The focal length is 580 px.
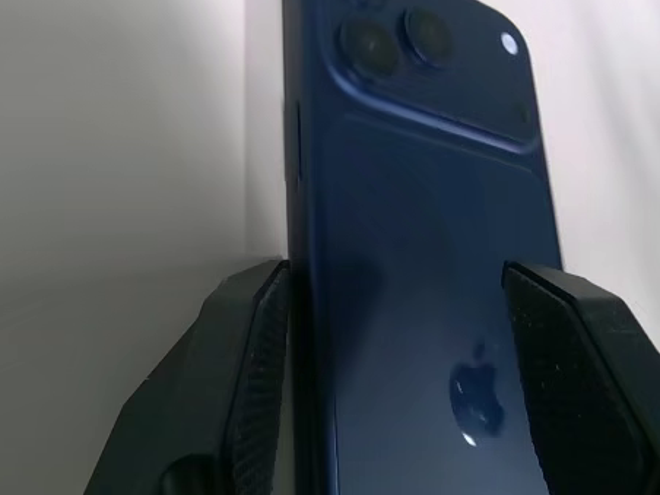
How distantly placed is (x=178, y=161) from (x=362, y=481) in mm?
63

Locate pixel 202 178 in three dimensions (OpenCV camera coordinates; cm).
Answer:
(-2.3, -1.2, 10.3)

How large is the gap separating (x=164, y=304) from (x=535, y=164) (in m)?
0.11

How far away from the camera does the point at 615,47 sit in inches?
8.31

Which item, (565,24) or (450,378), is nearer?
(450,378)

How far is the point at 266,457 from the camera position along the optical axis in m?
0.08

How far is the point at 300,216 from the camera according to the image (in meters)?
0.11

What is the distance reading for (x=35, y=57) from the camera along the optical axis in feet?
0.31

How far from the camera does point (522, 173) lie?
15.2cm

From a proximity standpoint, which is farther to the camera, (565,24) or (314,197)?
(565,24)

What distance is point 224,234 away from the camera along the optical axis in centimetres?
10.1

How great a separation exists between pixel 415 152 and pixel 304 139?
2.8 cm

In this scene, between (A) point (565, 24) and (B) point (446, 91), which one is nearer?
(B) point (446, 91)

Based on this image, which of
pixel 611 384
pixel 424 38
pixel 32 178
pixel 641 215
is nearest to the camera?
pixel 611 384

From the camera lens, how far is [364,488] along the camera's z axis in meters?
0.10

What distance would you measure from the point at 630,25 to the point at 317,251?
0.627ft

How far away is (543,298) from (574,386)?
1.5 centimetres

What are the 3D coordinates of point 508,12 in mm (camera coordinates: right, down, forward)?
(56, -73, 173)

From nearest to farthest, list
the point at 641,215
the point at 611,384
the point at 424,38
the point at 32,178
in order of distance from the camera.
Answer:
1. the point at 611,384
2. the point at 32,178
3. the point at 424,38
4. the point at 641,215

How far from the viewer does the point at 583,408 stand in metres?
0.07

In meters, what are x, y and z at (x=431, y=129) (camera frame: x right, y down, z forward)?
(0.024, -0.028, 0.133)

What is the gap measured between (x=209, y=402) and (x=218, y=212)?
0.146 feet

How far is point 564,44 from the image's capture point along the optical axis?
189mm
